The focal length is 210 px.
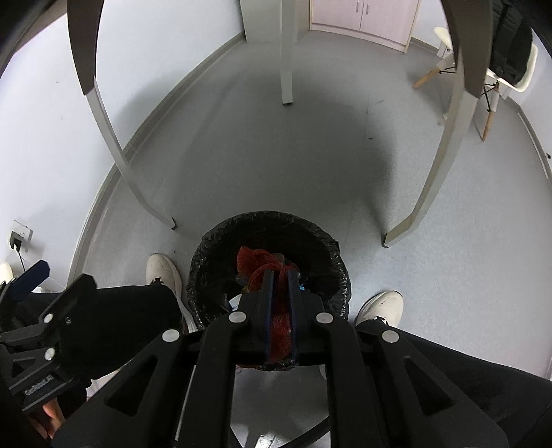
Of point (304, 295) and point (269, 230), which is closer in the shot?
point (304, 295)

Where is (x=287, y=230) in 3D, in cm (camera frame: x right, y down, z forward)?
(1.1, 1.0, 37.1)

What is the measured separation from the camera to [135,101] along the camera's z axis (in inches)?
25.43

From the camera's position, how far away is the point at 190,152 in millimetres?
728

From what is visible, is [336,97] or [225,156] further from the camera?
[336,97]

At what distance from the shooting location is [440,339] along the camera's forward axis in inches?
17.80

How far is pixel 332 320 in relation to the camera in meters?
0.073

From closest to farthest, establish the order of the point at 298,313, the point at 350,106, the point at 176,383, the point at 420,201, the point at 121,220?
the point at 176,383, the point at 298,313, the point at 420,201, the point at 121,220, the point at 350,106

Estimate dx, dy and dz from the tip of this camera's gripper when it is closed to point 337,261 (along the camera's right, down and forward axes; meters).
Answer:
(0.085, 0.020, 0.186)

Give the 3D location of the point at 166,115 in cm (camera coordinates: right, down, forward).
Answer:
(-56.3, -53.7, 83.1)

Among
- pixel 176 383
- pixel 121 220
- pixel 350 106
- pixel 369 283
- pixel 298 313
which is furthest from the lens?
pixel 350 106

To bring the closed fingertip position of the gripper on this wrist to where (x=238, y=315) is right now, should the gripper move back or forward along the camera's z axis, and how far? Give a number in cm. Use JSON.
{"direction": "back", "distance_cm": 5.3}

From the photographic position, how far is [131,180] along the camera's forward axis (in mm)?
384

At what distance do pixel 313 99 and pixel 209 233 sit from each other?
756mm

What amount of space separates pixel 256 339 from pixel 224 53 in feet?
5.039

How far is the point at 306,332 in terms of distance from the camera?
2.77 inches

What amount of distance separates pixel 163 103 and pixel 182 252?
75.7 centimetres

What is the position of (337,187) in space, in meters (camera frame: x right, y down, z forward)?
(0.175, -0.116, 0.639)

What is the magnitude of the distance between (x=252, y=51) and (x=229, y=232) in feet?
4.279

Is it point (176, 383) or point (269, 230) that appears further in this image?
point (269, 230)

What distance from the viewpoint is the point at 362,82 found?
0.840 m

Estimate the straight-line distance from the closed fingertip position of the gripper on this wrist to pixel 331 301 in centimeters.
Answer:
20.5

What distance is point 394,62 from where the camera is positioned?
3.107 feet

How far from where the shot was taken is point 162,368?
46 millimetres

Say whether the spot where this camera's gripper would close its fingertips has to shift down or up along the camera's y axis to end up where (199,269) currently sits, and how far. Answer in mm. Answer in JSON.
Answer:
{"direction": "down", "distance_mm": 36}

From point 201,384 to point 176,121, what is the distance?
102.9 centimetres

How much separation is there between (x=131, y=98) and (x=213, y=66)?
595 millimetres
